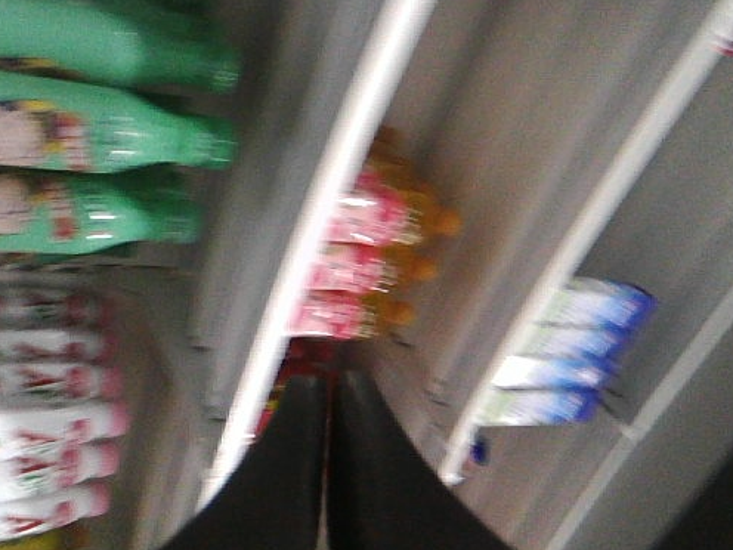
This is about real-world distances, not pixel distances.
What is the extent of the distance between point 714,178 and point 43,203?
840 mm

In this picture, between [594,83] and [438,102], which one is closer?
[594,83]

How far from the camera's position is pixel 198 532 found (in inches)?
2.89

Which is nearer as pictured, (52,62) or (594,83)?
(52,62)

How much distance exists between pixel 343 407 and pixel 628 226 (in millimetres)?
1038

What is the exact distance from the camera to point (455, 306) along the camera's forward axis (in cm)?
87.9

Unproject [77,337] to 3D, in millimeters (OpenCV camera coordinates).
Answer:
(-345, 75, 866)

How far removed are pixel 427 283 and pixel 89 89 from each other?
1.657 ft

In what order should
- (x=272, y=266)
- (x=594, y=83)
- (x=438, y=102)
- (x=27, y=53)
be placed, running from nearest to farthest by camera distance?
(x=27, y=53) < (x=272, y=266) < (x=594, y=83) < (x=438, y=102)

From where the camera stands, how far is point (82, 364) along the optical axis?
84.3 cm

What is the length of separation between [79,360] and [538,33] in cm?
64.4

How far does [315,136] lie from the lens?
555 mm

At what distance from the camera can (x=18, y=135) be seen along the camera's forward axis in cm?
48.9

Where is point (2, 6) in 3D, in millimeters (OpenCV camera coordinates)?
(-252, -186, 490)

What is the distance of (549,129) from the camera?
2.604 ft

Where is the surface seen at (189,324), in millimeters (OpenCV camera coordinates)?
(-201, 57, 828)

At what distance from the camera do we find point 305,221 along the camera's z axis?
1.846 ft

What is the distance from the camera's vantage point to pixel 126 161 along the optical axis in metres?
0.544

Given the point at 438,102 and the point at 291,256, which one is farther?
the point at 438,102

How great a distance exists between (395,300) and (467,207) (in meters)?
0.151

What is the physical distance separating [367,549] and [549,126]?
0.769 meters

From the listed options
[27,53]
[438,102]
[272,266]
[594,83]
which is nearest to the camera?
[27,53]

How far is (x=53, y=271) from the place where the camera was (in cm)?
90.8
